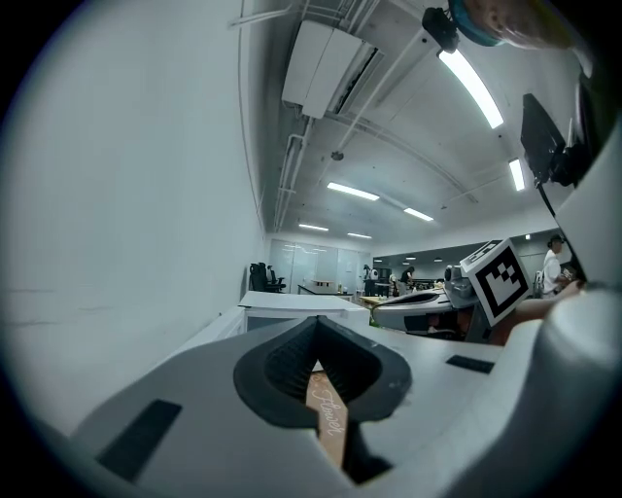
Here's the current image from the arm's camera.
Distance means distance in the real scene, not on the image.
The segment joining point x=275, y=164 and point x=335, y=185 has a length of one hundred thirty-seven centimetres.
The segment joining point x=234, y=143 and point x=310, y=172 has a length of two hundred sixty-nine centimetres.
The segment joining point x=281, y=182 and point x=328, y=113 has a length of one hundred thirty-one centimetres.
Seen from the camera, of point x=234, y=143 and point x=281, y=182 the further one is point x=281, y=182.
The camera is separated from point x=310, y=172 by three hundred twenty-two centimetres.
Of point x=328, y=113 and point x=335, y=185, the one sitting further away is point x=335, y=185.
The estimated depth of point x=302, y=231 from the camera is four hundred ninety-two centimetres.
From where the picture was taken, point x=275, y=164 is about two hundred seventy-eight centimetres away.
